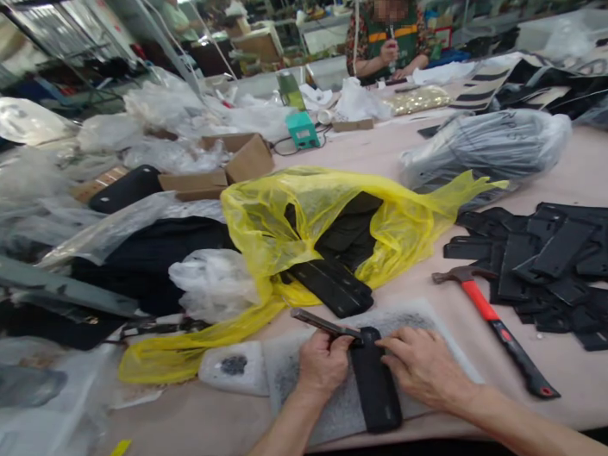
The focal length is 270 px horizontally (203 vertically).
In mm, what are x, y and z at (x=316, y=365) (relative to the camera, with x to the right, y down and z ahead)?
(15, 241, 328)

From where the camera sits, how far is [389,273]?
0.499 m

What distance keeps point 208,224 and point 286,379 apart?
450 mm

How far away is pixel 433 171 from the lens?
58.6cm

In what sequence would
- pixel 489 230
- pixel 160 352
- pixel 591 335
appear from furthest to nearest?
pixel 489 230
pixel 160 352
pixel 591 335

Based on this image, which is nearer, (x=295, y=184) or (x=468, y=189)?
(x=468, y=189)

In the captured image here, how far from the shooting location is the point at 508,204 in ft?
1.908

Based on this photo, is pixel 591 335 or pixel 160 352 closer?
pixel 591 335

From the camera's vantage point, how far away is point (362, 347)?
0.376 m

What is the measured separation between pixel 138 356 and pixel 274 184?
0.481 metres

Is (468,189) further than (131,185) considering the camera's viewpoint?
No

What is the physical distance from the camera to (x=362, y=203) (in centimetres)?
61.4

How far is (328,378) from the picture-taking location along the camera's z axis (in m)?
0.315

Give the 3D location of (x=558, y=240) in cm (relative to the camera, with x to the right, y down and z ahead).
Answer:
(46.8, 2.5, 43.5)

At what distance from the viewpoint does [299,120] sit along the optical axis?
1.060 meters

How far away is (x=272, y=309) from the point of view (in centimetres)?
51.0

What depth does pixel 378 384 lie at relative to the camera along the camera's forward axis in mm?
333

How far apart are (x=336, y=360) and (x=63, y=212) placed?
0.858m

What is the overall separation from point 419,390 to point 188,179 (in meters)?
0.854

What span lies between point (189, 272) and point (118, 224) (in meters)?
0.209

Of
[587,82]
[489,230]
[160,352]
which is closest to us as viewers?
[160,352]

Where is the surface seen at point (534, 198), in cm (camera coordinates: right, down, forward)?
(53.6, -9.7, 58.1)

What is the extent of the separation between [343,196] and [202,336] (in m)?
0.418
